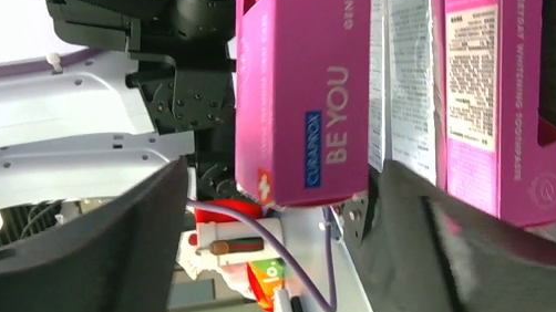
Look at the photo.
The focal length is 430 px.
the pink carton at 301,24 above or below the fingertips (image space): above
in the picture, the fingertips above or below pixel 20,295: above
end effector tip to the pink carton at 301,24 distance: 5.4cm
